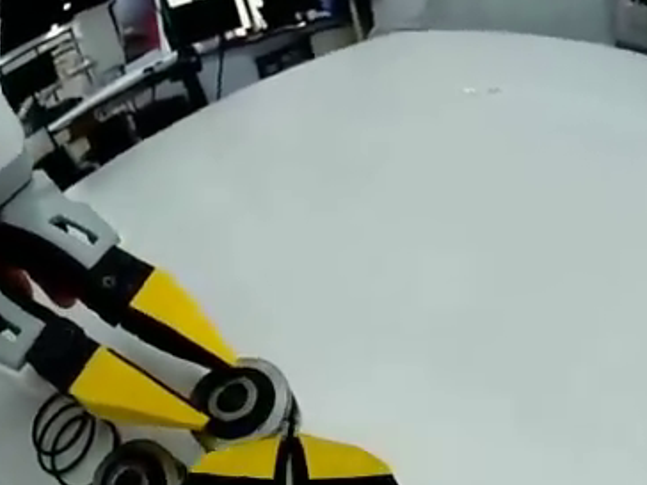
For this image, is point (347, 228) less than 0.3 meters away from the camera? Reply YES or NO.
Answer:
YES.
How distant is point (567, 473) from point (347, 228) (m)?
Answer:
0.178
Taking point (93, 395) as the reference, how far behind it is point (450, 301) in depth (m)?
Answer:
0.067
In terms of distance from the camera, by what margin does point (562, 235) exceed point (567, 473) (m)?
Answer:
0.092
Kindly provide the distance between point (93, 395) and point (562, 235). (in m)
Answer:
0.232
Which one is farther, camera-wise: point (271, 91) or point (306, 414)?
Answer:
point (271, 91)
